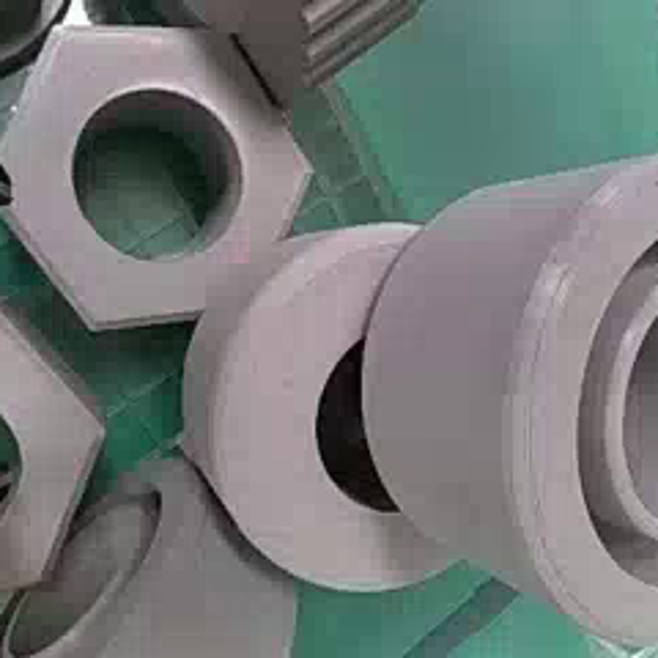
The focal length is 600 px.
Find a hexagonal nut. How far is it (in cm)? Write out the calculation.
Position in the image: (160, 78)
Edges: (28, 250), (252, 74)
Apparent size = √((252 − 28)² + (250 − 74)²) = 285 px
Physical size ≈ 8.7 cm
Depth = focal length × physical size / apparent size = 600 × 8.7 / 285 = 18.3 cm
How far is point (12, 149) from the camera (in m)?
0.164
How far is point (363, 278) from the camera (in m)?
0.142
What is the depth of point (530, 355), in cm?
9.7
